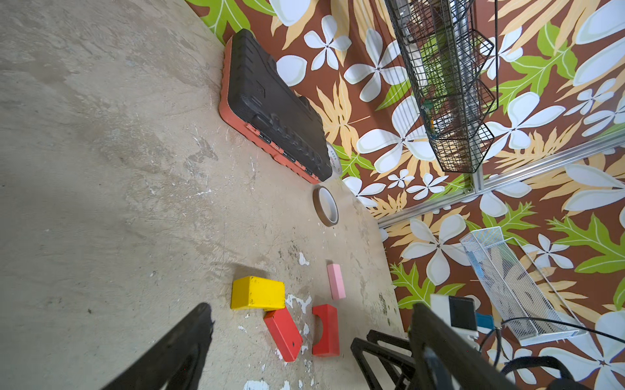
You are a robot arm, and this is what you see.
<question>From the camera's point of view, does the pink block located at column 337, row 289 need to move closer or farther to get to the red block located at column 278, row 320?
a: closer
b: farther</question>
<answer>a</answer>
<question>Left or right: which lateral move takes the gripper away from the red block located at column 278, row 320?
a: left
b: right</question>
<answer>b</answer>
<question>So in this frame, is the pink block located at column 337, row 289 off to the left or the right of the gripper?
a: right
b: left</question>
<answer>a</answer>
